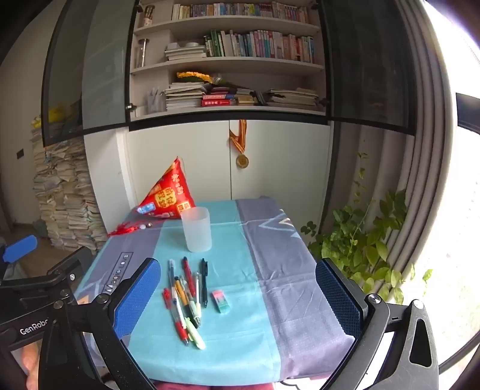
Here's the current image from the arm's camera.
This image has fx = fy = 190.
How long would the frosted cup be if I held it up to a ruler? Reply in plain English.

The estimate for the length of the frosted cup is 11.4 centimetres.

Please give distance of the plant seen at [359, 252] from the frosted cup seen at [197, 233]. Reply in plain English.

Taking depth into account, the plant seen at [359, 252] and the frosted cup seen at [197, 233] are 58.7 centimetres apart.

Let's figure out how wide the frosted cup is. Reply in plain English.

A grasp on the frosted cup requires a jaw opening of about 6.5 centimetres.

Which is the more faraway one, the plant seen at [359, 252] or the frosted cup? Reply in plain English.

In terms of distance to the camera, between the plant seen at [359, 252] and the frosted cup the larger belongs to the plant.

What is the distance between the camera and the black pen seen at [204, 265]? Reply in plain English.

The camera's distance to the black pen seen at [204, 265] comes out to 40.1 centimetres.

